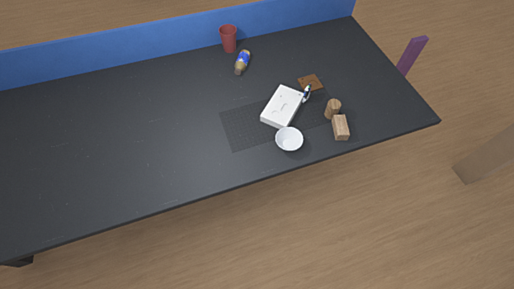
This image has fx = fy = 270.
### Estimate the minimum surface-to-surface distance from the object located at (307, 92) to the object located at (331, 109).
0.093 m

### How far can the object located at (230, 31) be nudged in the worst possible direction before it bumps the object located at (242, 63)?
0.049 m

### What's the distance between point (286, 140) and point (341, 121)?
0.227 m

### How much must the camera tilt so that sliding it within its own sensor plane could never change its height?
30°

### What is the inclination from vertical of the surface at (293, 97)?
90°

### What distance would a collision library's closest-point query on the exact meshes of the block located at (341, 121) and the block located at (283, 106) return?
0.147 m

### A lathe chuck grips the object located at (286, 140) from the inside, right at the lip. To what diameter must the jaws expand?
0.100 m

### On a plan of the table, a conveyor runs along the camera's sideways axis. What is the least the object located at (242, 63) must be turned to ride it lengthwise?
75°

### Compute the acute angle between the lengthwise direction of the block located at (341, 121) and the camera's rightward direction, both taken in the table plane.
89°

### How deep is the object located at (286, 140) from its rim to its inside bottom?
0.040 m

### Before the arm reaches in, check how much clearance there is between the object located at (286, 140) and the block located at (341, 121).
0.138 m

